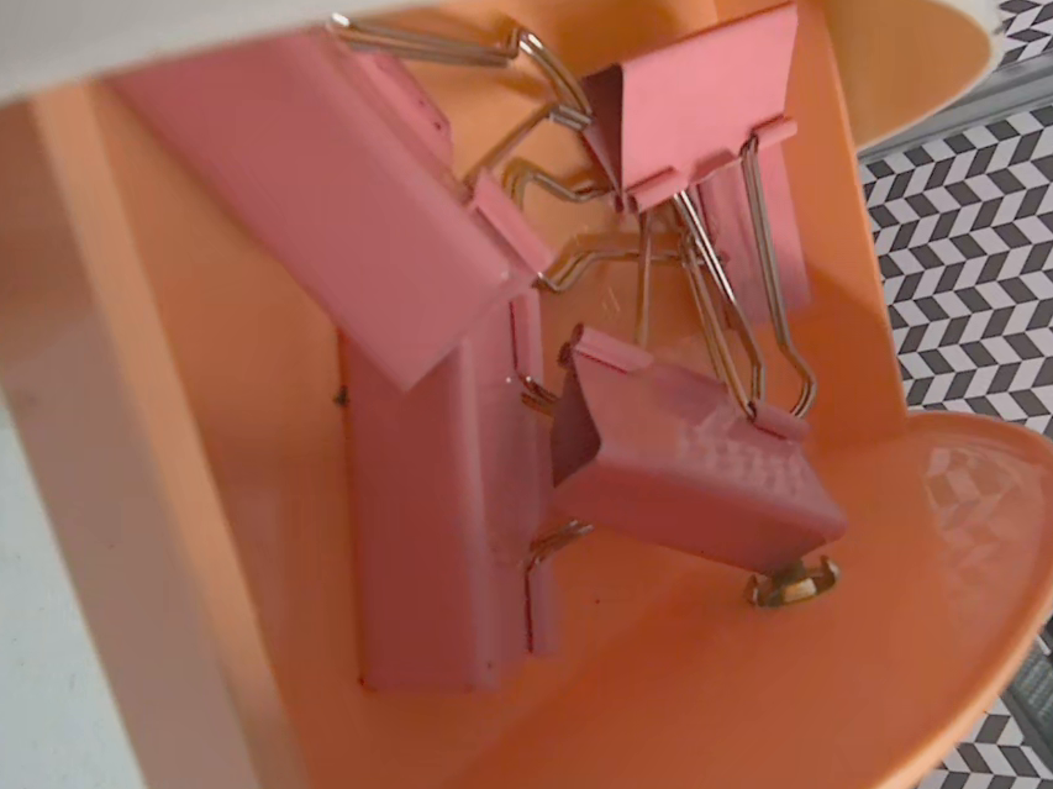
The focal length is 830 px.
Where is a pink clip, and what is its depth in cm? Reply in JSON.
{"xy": [677, 473], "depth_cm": 12.6}
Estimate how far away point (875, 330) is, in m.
0.198
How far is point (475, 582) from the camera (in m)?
0.117
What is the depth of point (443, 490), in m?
0.116
